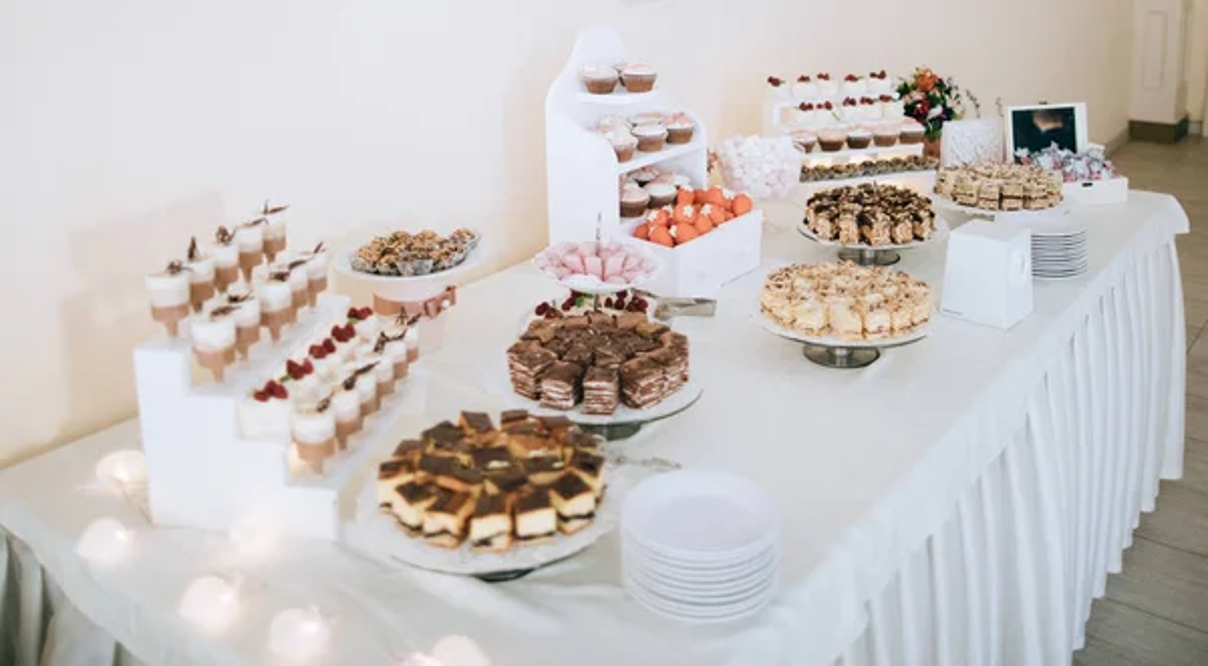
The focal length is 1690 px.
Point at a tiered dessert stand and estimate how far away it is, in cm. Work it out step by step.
Position in the image: (605, 172)
Edges: (554, 79), (719, 286)
Size in the image = √((719 − 554)² + (286 − 79)²) = 265 px
True size ≈ 48.7 cm
Distance = focal length × true size ÷ size in the image = 1690 × 48.7 ÷ 265 = 310.6 cm
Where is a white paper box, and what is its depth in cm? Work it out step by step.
Position in the image: (707, 258)
Edges: (643, 286), (762, 236)
Size in the image = √((762 − 643)² + (286 − 236)²) = 129 px
True size ≈ 23.3 cm
Distance = focal length × true size ÷ size in the image = 1690 × 23.3 ÷ 129 = 305.2 cm
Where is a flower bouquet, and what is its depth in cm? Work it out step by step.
Position in the image: (933, 101)
Edges: (902, 79), (957, 119)
Size in the image = √((957 − 902)² + (119 − 79)²) = 68 px
True size ≈ 15.3 cm
Distance = focal length × true size ÷ size in the image = 1690 × 15.3 ÷ 68 = 380.2 cm
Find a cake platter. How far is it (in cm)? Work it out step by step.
Position in the image: (486, 566)
Edges: (357, 550), (619, 518)
Size in the image = √((619 − 357)² + (550 − 518)²) = 264 px
True size ≈ 32.9 cm
Distance = focal length × true size ÷ size in the image = 1690 × 32.9 ÷ 264 = 210.6 cm
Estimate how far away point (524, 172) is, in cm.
333.2
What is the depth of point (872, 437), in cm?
248.0
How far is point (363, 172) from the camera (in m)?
2.945
